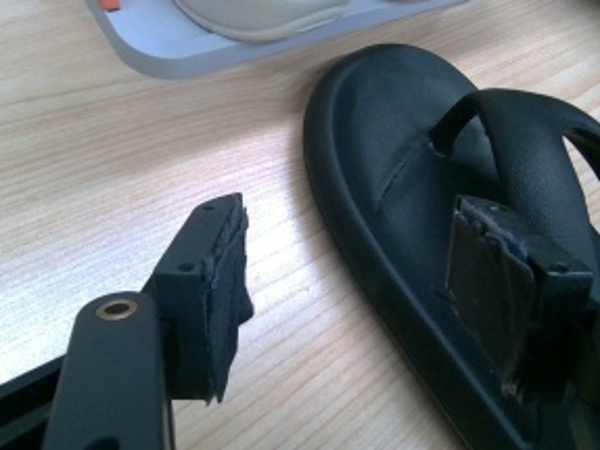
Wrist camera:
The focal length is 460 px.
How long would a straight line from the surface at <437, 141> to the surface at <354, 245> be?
6.9 cm
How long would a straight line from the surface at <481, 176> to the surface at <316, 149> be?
7.9 cm
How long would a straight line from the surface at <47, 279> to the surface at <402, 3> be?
21.9 cm
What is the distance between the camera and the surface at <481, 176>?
20.4 cm
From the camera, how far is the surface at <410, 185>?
19.0 cm
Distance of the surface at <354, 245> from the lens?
17.0 cm
